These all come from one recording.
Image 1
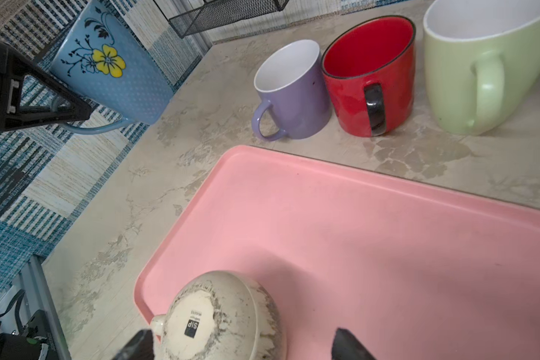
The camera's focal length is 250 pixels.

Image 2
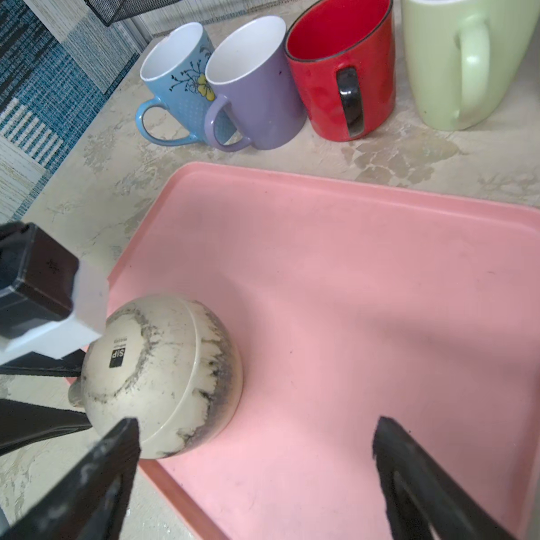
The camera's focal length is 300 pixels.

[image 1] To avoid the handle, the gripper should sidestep left.
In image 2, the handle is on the left.
